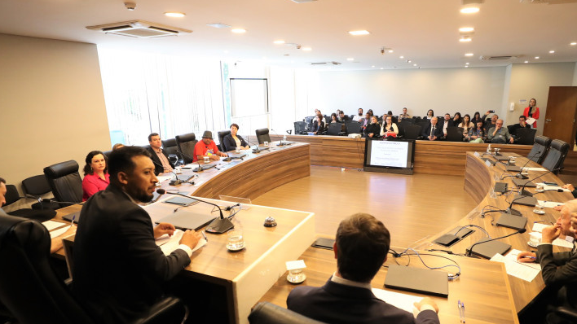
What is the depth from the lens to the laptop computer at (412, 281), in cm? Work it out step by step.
Edges: (385, 275), (448, 285)
Real span parallel to the image plane ≈ 32.9 cm
Span in pixels = √((448 − 385)² + (285 − 275)²) = 64 px
Focal length ≈ 350 px
Depth = focal length × real span ÷ span in pixels = 350 × 32.9 ÷ 64 = 179.9 cm
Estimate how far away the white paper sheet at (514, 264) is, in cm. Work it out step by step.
Edges: (497, 253), (533, 279)
Real span parallel to the image plane ≈ 28.6 cm
Span in pixels = √((533 − 497)² + (279 − 253)²) = 44 px
Depth = focal length × real span ÷ span in pixels = 350 × 28.6 ÷ 44 = 227.5 cm
